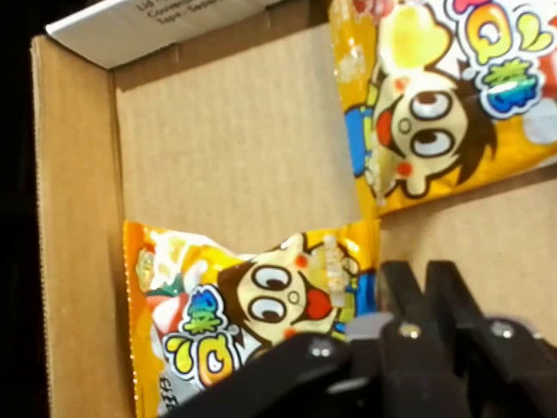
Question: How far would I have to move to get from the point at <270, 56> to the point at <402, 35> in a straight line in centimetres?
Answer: About 6.6cm.

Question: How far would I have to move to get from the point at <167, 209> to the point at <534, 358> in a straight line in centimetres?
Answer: About 18.6cm.

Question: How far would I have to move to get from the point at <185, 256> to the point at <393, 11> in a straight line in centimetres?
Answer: About 11.9cm.

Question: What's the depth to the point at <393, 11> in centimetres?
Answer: About 20.9cm.

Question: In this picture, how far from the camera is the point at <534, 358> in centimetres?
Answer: About 11.6cm.

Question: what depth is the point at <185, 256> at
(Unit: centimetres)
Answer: About 25.2cm.

